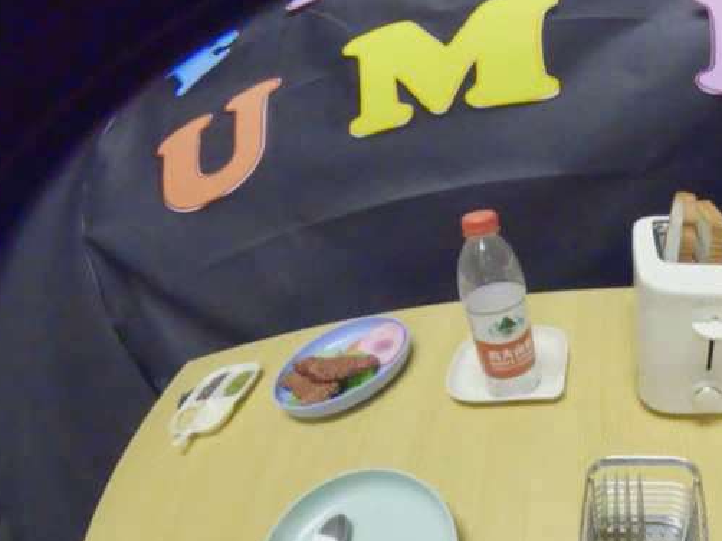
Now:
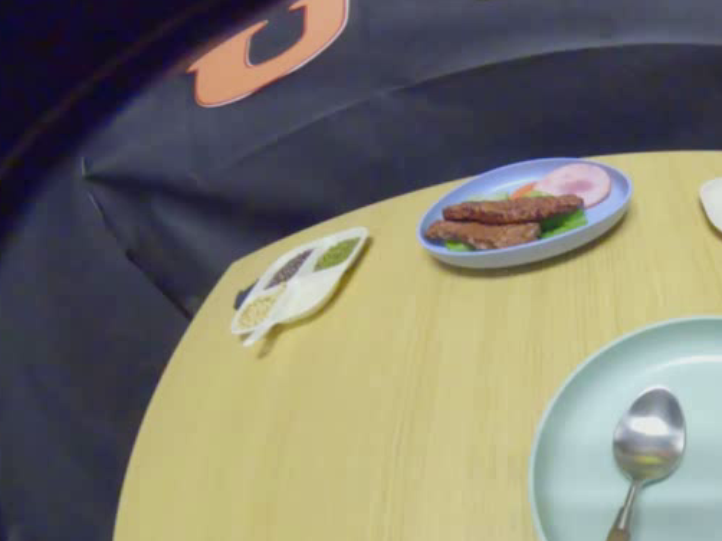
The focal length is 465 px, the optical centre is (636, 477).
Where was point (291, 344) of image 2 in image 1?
[198, 450]
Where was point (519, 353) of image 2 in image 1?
[296, 483]
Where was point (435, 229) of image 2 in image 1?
[285, 379]
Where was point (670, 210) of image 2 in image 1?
[433, 367]
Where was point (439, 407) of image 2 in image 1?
[252, 512]
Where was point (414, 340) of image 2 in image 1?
[255, 465]
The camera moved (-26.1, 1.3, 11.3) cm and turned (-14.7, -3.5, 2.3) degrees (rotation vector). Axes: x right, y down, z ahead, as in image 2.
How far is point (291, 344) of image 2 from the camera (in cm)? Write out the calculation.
Same point in image 1: (198, 450)
Lens distortion: too large to triangulate
Depth by eye ≈ 31.7 cm
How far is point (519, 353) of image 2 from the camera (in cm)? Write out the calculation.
Same point in image 1: (296, 483)
Lens distortion: too large to triangulate
Depth by eye ≈ 29.6 cm
